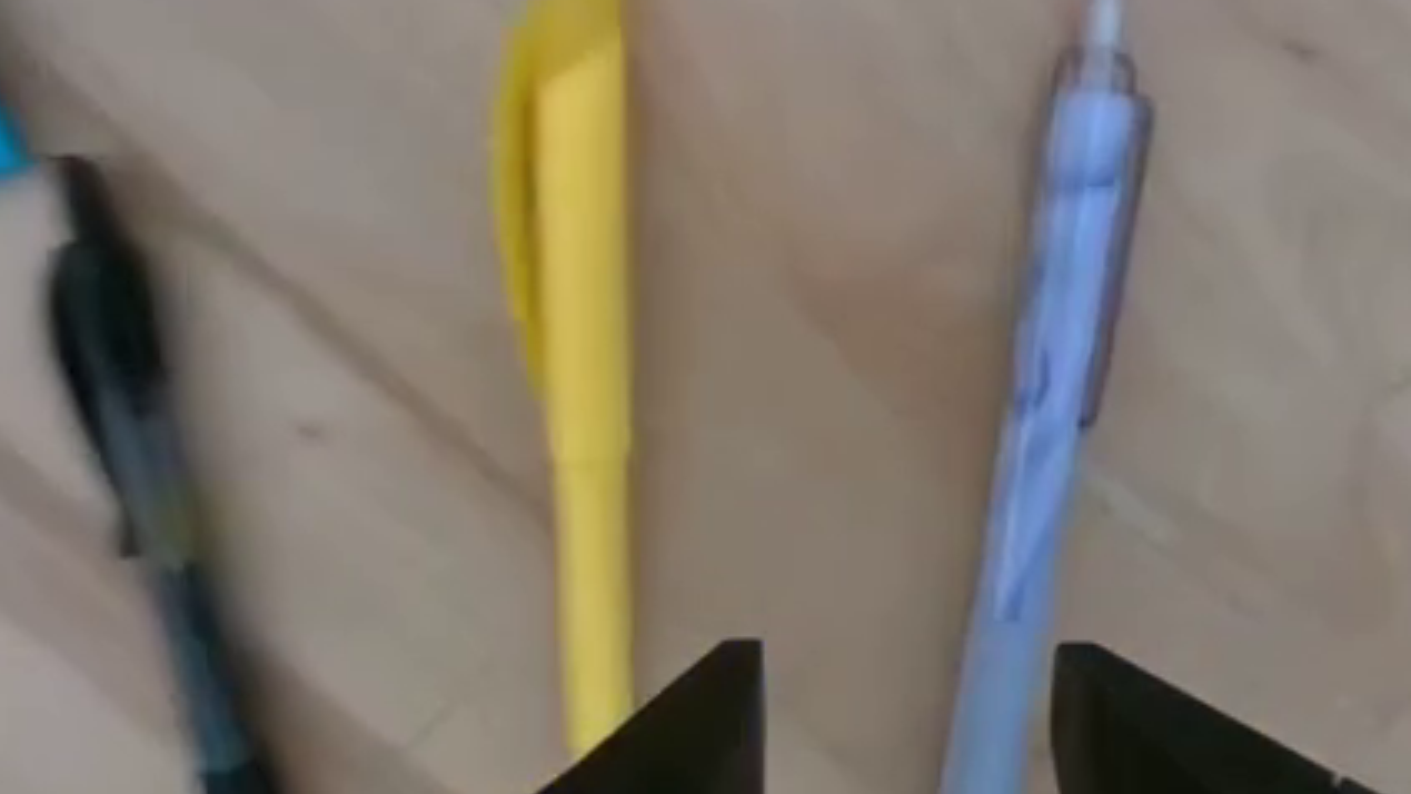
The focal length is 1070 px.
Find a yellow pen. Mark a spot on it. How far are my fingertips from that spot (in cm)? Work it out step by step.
Where the fingertips would meet: pixel (904, 679), depth ≈ 10.9 cm
Yellow pen: pixel (562, 188), depth ≈ 13.8 cm
Forward = object depth - fingertip depth = 13.8 - 10.9 = 2.9 cm
Right of the fingertips ≈ -4.1 cm
Down from the fingertips ≈ -5.8 cm
Straight-line distance = √(forward² + right² + down²) = √(2.9² + (-4.1)² + (-5.8)²) = 7.7 cm
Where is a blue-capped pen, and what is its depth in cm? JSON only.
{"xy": [1102, 111], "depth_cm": 13.7}
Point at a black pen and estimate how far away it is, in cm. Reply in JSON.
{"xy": [108, 341], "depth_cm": 14.4}
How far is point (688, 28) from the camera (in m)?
0.139
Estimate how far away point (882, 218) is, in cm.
14.7
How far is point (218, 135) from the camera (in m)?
0.142
